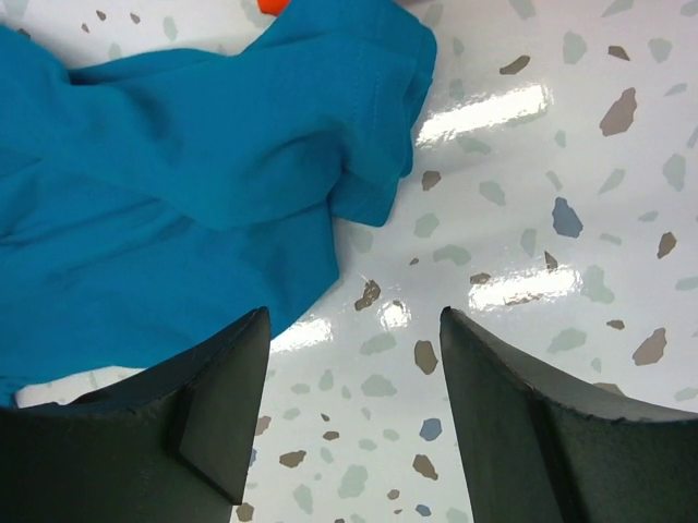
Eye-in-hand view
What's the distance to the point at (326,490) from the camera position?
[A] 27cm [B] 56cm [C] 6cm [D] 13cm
[A] 27cm
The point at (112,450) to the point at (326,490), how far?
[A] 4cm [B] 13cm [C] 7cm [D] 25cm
[D] 25cm
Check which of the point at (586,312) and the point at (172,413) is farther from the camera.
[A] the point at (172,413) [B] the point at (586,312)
[B] the point at (586,312)
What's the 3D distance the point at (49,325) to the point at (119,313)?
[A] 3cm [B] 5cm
[B] 5cm
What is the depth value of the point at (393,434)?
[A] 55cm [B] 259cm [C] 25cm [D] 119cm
[C] 25cm
